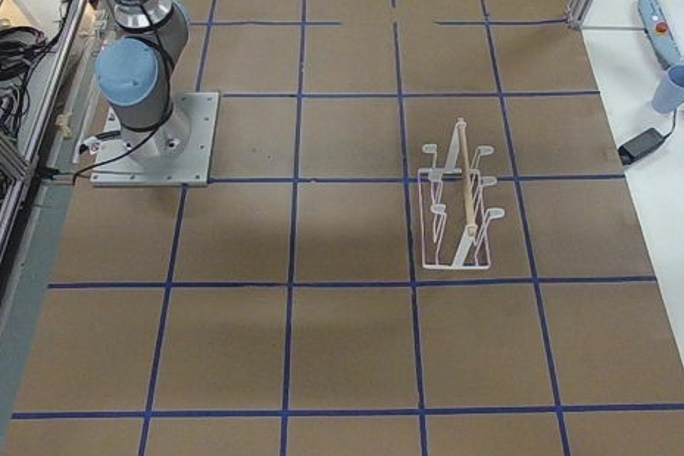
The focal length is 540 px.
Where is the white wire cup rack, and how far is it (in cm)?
(455, 222), 111.2 cm
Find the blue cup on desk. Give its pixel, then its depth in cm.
(678, 83), 130.3 cm
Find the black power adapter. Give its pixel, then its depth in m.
(650, 137), 1.300 m
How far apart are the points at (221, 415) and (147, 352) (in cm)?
18.4
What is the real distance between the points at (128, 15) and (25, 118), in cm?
131.4
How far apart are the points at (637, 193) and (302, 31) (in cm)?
90.1
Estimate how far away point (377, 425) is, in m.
0.93
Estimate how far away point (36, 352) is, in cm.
99.9
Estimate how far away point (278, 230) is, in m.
1.12
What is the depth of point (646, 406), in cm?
94.4
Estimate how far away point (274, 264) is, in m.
1.08
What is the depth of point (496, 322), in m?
1.02
